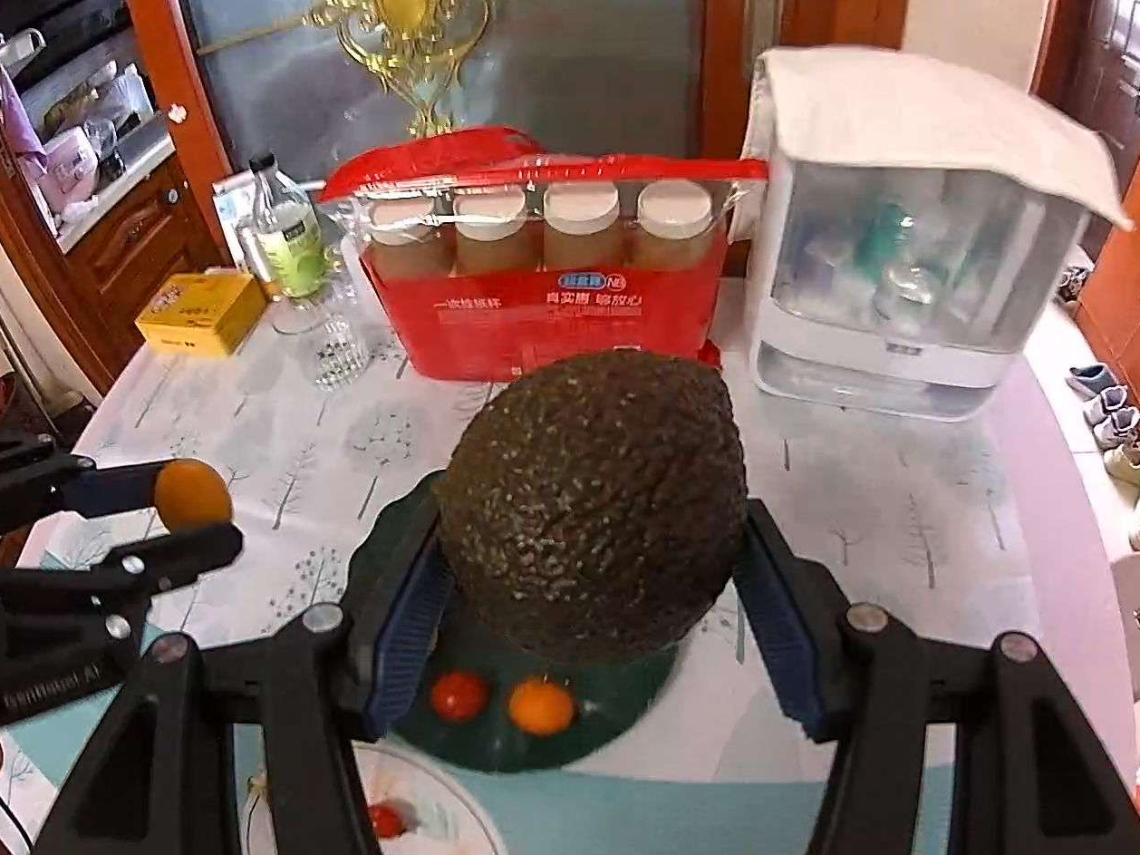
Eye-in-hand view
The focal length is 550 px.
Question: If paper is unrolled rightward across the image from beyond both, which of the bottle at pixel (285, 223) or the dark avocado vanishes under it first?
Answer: the bottle

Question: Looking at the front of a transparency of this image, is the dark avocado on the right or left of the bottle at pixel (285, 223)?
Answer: right

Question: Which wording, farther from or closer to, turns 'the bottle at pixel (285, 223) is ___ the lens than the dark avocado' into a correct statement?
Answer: farther from

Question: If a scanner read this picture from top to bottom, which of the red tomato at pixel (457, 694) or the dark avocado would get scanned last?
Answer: the red tomato

